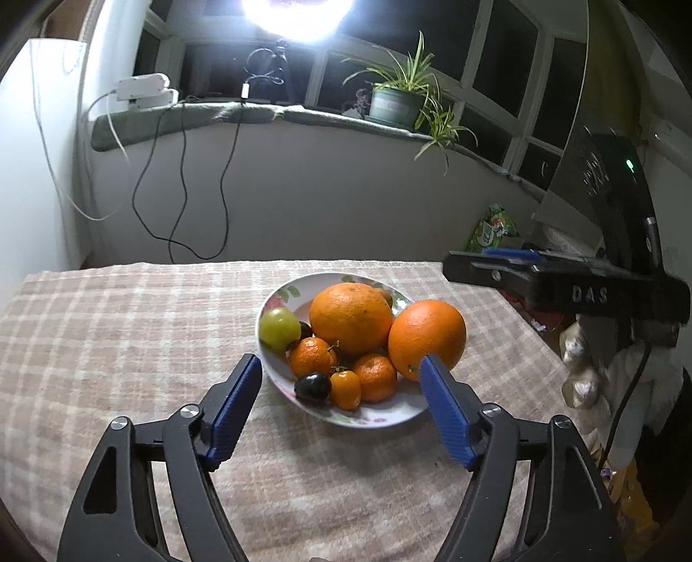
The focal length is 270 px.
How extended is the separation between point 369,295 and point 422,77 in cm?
66.9

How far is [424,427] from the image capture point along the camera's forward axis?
20.1cm

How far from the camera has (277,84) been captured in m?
0.496

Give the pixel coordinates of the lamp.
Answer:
(296, 15)

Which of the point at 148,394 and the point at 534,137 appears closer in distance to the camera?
the point at 148,394

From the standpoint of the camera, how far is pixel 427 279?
1.324 feet

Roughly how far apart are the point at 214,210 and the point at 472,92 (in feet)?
5.440

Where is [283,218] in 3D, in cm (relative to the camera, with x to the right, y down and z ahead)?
(-13.7, -16.5, 61.2)

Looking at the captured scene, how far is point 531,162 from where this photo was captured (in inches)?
62.54

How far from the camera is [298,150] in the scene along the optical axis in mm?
516

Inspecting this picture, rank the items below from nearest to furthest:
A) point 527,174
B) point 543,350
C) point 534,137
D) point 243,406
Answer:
point 243,406
point 543,350
point 534,137
point 527,174

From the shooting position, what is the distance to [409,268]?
1.371ft

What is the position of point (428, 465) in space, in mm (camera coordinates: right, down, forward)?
(71, 144, 172)

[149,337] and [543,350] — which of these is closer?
[149,337]

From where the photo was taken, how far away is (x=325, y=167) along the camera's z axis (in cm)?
56.4

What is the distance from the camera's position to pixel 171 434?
0.198 feet

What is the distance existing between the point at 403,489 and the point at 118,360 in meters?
0.269

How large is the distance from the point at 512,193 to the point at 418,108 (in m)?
0.523
